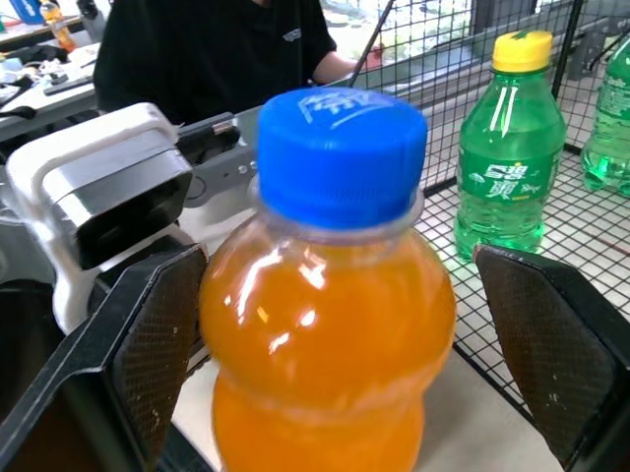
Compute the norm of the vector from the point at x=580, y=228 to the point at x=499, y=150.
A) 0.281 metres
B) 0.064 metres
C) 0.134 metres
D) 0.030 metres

C)

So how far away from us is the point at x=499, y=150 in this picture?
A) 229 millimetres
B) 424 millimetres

A)

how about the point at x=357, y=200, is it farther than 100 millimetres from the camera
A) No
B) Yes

A)

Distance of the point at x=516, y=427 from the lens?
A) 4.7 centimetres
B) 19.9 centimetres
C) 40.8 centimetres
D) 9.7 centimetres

B)

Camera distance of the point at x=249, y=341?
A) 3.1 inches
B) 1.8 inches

A)

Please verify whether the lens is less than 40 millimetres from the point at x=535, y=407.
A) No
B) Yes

A)

